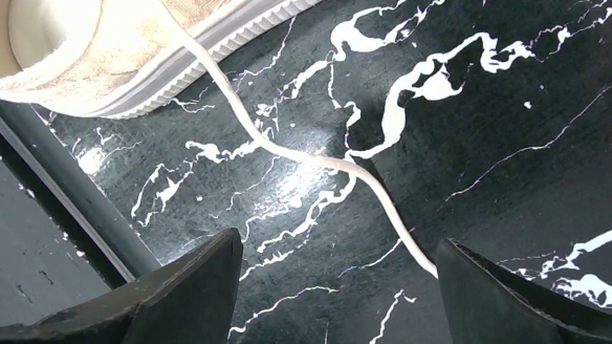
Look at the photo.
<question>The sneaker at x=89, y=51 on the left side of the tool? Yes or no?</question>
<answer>yes</answer>
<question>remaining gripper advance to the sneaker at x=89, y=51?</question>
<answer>about 64 millimetres</answer>
